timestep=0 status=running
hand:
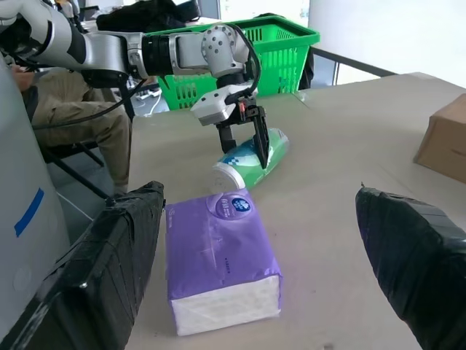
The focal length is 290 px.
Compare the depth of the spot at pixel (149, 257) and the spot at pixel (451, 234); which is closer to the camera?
the spot at pixel (451, 234)
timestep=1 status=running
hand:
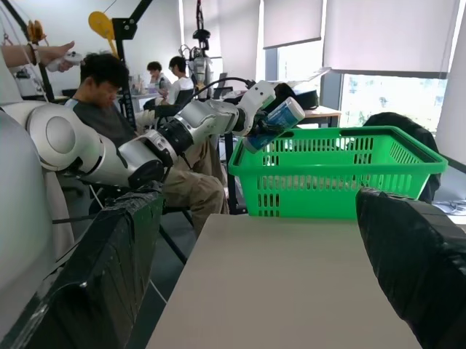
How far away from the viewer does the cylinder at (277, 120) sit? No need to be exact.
54 centimetres
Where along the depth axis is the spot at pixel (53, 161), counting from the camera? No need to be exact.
33 centimetres
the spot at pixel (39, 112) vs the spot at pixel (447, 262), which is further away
the spot at pixel (39, 112)
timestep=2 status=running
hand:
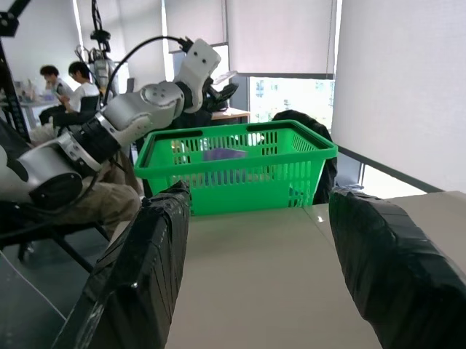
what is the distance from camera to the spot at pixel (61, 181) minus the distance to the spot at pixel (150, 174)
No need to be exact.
-6 centimetres
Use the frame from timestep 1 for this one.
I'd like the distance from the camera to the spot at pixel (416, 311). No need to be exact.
7 centimetres
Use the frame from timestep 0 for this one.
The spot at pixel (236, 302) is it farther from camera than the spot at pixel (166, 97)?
no
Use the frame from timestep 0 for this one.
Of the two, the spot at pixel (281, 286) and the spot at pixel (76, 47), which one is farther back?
the spot at pixel (76, 47)
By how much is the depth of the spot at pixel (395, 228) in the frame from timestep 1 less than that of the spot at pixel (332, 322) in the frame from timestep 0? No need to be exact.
17 centimetres
